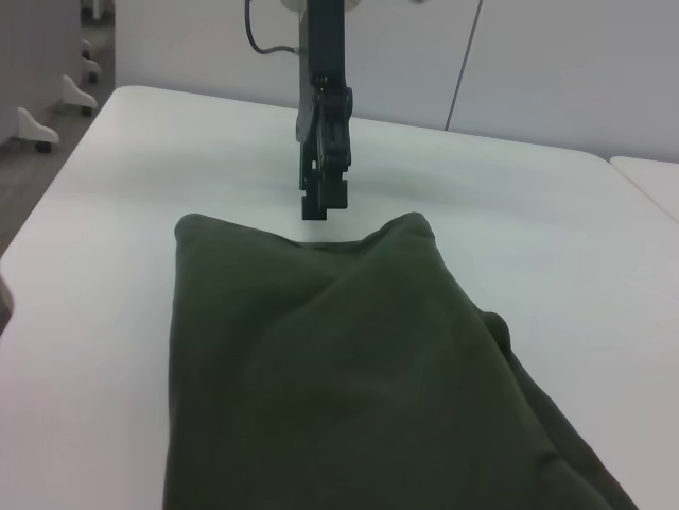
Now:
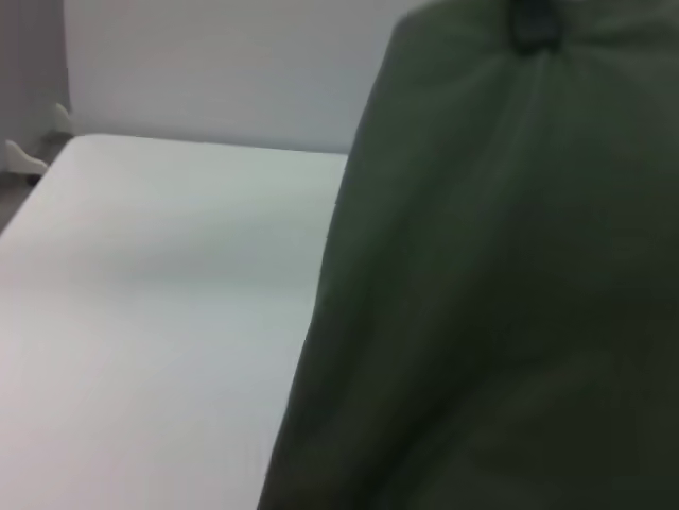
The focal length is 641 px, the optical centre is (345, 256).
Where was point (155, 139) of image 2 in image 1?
[186, 94]
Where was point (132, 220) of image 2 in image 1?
[174, 152]
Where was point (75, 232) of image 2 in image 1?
[130, 156]
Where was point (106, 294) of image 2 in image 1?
[160, 201]
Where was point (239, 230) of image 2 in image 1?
[261, 165]
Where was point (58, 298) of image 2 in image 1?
[124, 200]
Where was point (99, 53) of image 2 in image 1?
[143, 16]
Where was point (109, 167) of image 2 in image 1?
[151, 112]
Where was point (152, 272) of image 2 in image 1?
[194, 189]
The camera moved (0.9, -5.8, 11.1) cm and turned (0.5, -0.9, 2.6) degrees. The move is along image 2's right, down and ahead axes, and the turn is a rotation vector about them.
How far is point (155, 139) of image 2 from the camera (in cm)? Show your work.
Match in image 1: (186, 94)
Lens distortion: small
With the camera's turn undone = (186, 94) rotated by (-0.5, 0.9, -2.6) degrees = (190, 108)
Parallax in x = 190 - 155 = 35 px
Pixels from centre = 190 - 345 = -155 px
Depth = (focal length * move right - pixels from centre * move ahead) / parallax = (641 * 0.9 - (-155) * 11.1) / 35 = (576.9 - (-1720.5)) / 35 = 2297.4 / 35 = 65.6 cm
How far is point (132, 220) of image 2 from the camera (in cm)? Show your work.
Match in image 1: (174, 152)
Lens distortion: small
With the camera's turn undone = (174, 152) rotated by (-0.5, 0.9, -2.6) degrees = (181, 166)
Parallax in y = 166 - 220 = -54 px
Pixels from centre = 166 - 256 = -90 px
Depth = (focal length * move down - pixels from centre * move ahead) / parallax = (641 * (-5.8) - (-90) * 11.1) / (-54) = (-3717.8 - (-999)) / (-54) = -2718.8 / (-54) = 50.3 cm
